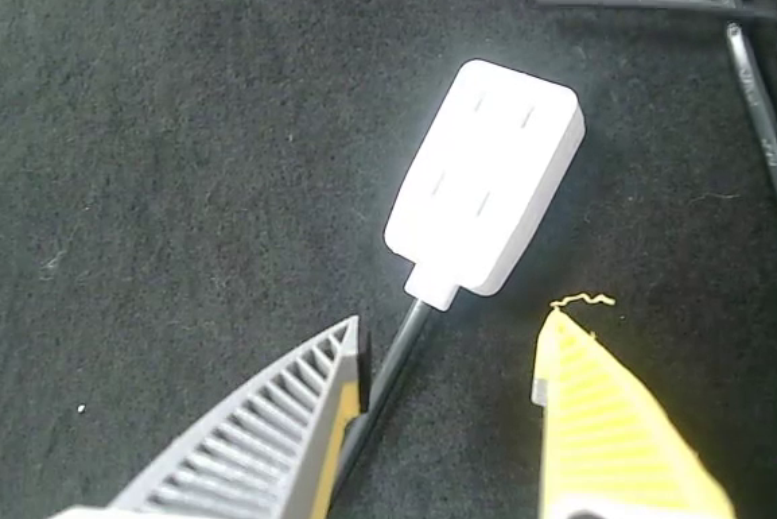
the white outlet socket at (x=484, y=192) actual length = 4.8 centimetres
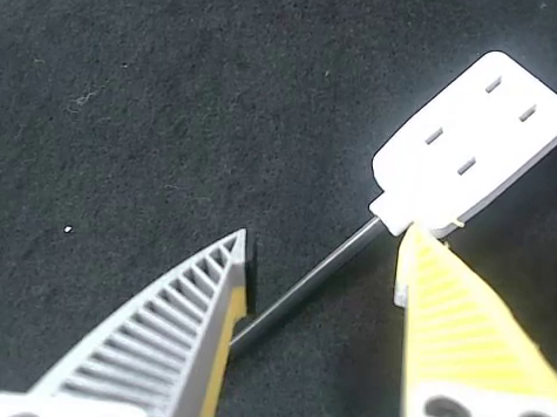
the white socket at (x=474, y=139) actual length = 5.6 centimetres
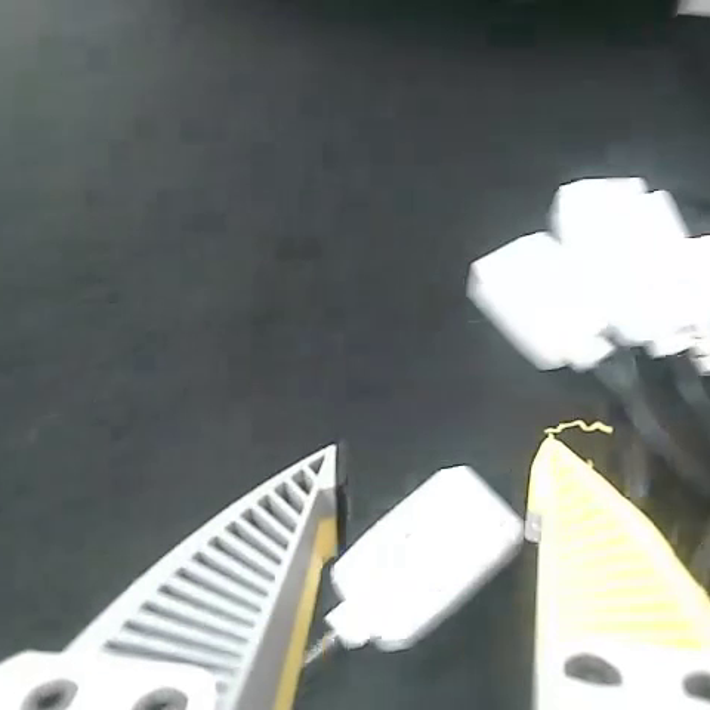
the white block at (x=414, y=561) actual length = 6.1 centimetres
